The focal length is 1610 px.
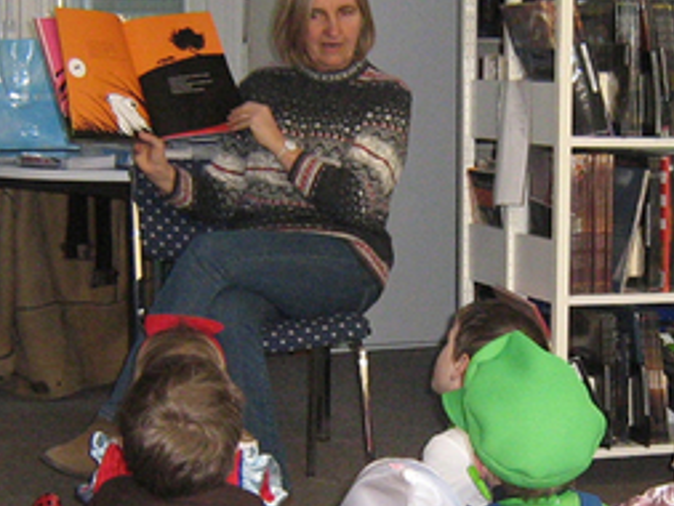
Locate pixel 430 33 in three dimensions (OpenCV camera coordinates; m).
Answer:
(0.34, -0.80, 5.91)

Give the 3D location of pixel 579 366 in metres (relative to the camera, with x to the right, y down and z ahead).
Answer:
(0.63, 0.29, 4.14)

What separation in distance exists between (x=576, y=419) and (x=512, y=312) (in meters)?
0.85

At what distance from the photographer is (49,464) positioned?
4.26m

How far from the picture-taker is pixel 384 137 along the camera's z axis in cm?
409

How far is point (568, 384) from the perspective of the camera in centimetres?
240

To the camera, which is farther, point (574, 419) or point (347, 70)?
point (347, 70)

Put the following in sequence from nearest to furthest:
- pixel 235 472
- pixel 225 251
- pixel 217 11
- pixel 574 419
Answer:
pixel 574 419 → pixel 235 472 → pixel 225 251 → pixel 217 11

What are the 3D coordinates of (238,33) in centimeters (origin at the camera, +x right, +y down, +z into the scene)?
(-37, -84, 628)

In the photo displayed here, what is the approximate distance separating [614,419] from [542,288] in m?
0.41

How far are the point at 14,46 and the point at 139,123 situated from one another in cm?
80

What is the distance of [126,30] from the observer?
4143 mm

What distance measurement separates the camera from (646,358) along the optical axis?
163 inches

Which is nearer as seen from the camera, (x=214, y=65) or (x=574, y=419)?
(x=574, y=419)

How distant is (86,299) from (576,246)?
1.96 metres

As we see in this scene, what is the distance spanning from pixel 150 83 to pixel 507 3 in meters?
0.91

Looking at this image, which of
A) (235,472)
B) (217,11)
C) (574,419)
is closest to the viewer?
(574,419)

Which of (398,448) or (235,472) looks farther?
(398,448)

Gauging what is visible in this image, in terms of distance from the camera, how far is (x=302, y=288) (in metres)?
3.92

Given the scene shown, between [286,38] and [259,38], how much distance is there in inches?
75.6

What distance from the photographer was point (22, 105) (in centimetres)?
469

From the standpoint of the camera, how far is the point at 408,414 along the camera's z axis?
4913 mm

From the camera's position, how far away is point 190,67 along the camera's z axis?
408 cm
